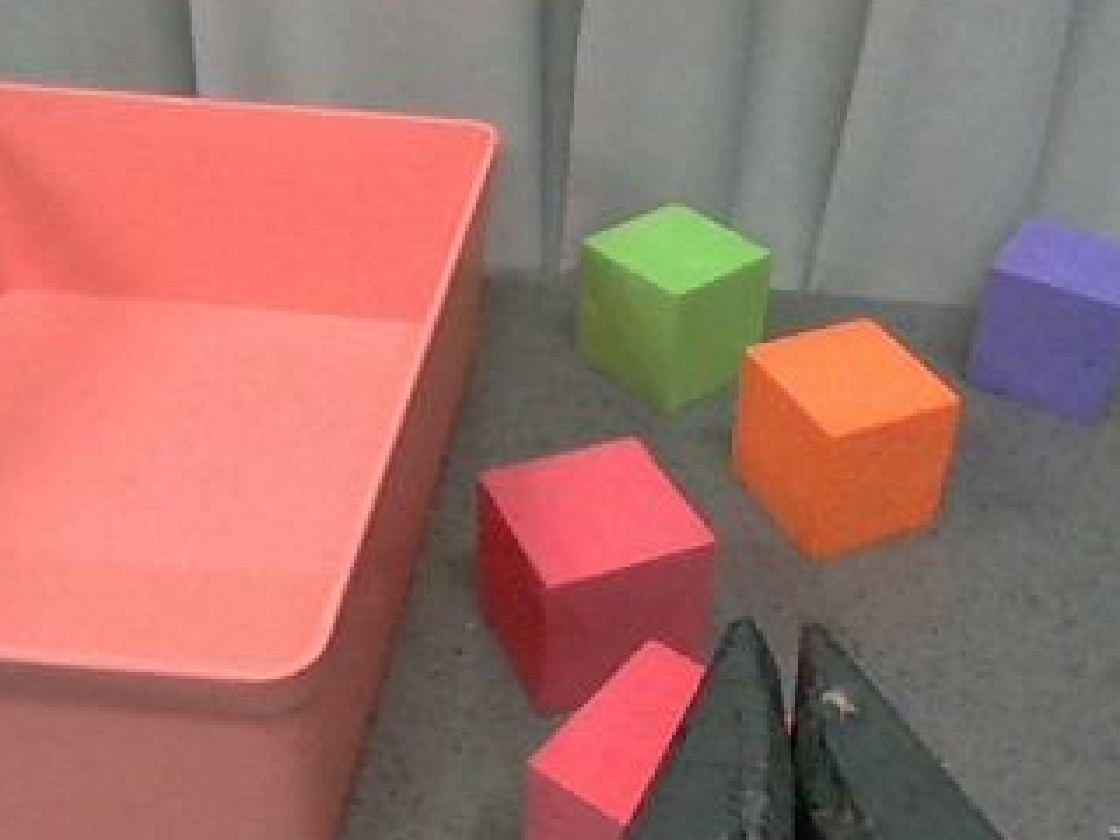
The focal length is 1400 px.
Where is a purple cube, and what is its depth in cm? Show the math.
Position in the image: (1062, 302)
Edge pixels: (1028, 400), (1084, 231)
Span in pixels = sqrt((1084 - 1028)^2 + (400 - 231)^2) = 178 px
Real span: about 8.1 cm
Distance = focal length * real span / span in pixels = 1400 * 8.1 / 178 = 63.7 cm
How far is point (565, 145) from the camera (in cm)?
68.2
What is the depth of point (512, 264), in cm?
71.1
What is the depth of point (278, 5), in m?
0.65
